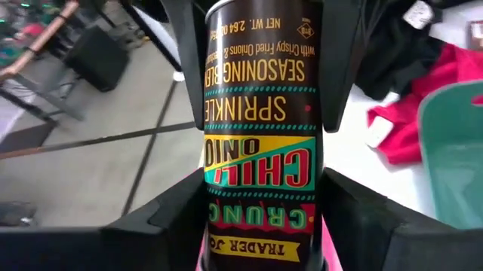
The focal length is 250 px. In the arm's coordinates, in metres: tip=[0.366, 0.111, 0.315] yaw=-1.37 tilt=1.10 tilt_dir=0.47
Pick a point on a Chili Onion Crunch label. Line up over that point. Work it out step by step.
Chili Onion Crunch label: at (259, 135)
Spot straight below the gripper: (265, 180)
Error right in the image ~ 0.013 m (as if seen from straight overhead; perspective puts the point's pixel left of the landing spot)
Error up in the image ~ -0.006 m (as if seen from straight overhead; perspective puts the point's pixel above the landing spot)
Image right, in the arm's axes = (cos(yaw), sin(yaw)) = (cos(-1.37), sin(-1.37)) = (0.199, -0.980)
Image up, in the arm's axes = (-sin(yaw), cos(yaw)) = (0.980, 0.199)
Move = error right * image right + error up * image up = 0.013 * (0.199, -0.980) + (-0.006) * (0.980, 0.199) = (-0.003, -0.014) m
Target = tip + move = (0.366, 0.111) + (-0.003, -0.014) = (0.363, 0.097) m
Distance to move = sqrt((-0.003)**2 + (-0.014)**2) = 0.014 m
Lined up to begin with (within 0.02 m)? 0.014 < 0.02, so yes
